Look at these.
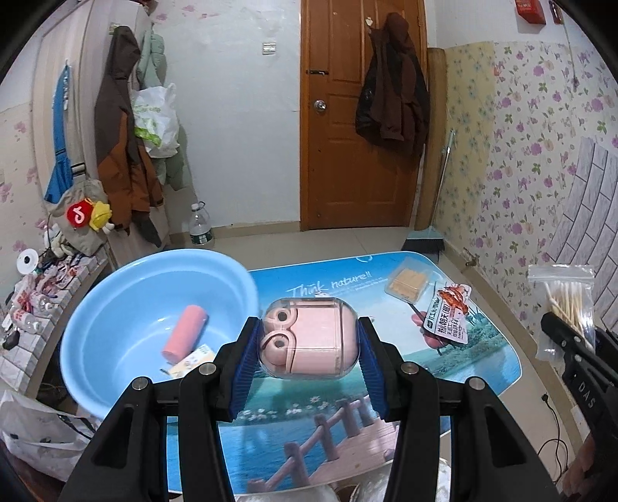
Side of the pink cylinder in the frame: left.
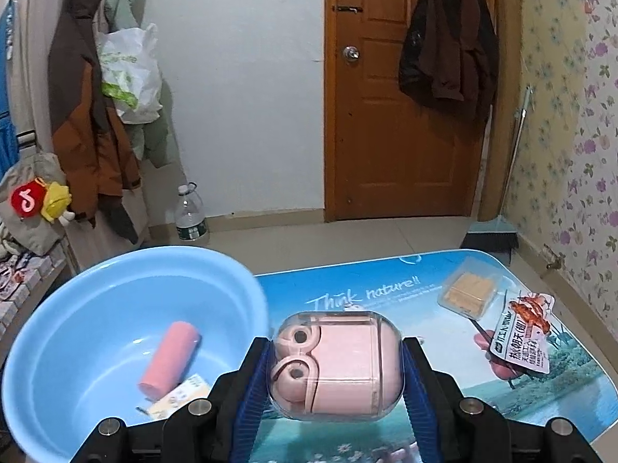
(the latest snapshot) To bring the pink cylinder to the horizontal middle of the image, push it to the right.
